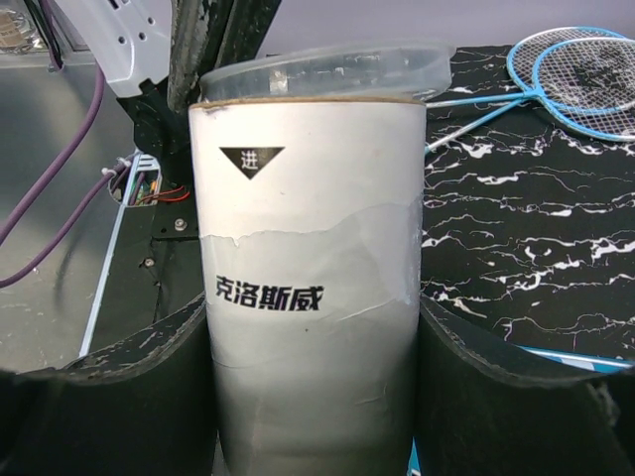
Question: For this image, is the camera closer to pixel x=293, y=400 or not, when compared with pixel x=42, y=114? Return a boolean.
Answer: true

Question: Work out how far pixel x=41, y=25 is from the camera's viewpoint. Roughly is fine. Tell me briefly.
Answer: In camera coordinates, pixel x=41, y=25 has a depth of 59 cm.

Question: Pixel x=146, y=105 or pixel x=114, y=408, farther from camera? Tell me briefly.
Answer: Looking at pixel x=146, y=105 and pixel x=114, y=408, the one further back is pixel x=146, y=105.

Question: Looking at this photo, is pixel x=277, y=394 or pixel x=512, y=404 farther from where the picture was taken? Tell me briefly.
Answer: In this photo, of pixel x=277, y=394 and pixel x=512, y=404, the more distant one is pixel x=277, y=394.

